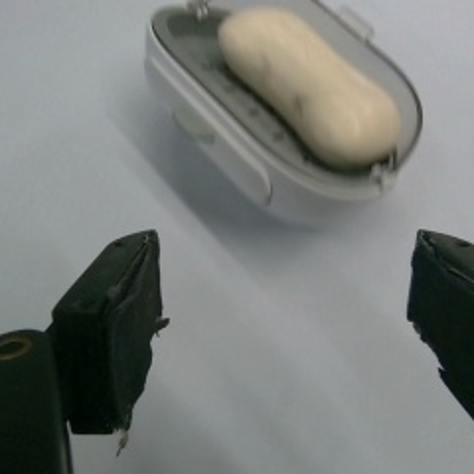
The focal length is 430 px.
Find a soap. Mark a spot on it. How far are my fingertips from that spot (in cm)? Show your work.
Where the fingertips would meet: pixel (284, 261), depth ≈ 11.2 cm
Soap: pixel (336, 107), depth ≈ 17.1 cm
Forward = object depth − fingertip depth = 17.1 − 11.2 = 5.9 cm
Right of the fingertips ≈ 2.6 cm
Down from the fingertips ≈ -5.8 cm
Straight-line distance = √(forward² + right² + down²) = √(5.9² + 2.6² + (-5.8)²) = 8.7 cm
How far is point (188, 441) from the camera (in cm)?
17.5
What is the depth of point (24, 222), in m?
0.207
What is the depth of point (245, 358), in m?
0.188
